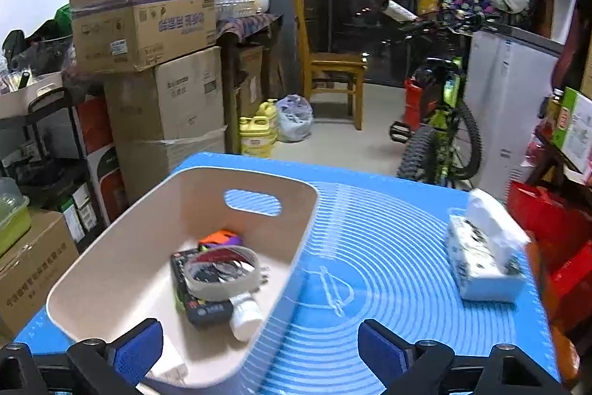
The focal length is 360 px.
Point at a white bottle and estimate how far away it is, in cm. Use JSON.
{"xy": [247, 319], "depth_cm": 36.9}
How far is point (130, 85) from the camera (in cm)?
100.5
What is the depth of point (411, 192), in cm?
64.0
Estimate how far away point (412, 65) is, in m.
2.783
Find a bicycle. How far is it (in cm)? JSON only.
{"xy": [443, 154], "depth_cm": 94.9}
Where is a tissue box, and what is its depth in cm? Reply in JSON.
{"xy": [480, 281], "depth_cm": 39.7}
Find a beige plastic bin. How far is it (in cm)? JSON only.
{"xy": [118, 285], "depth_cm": 39.2}
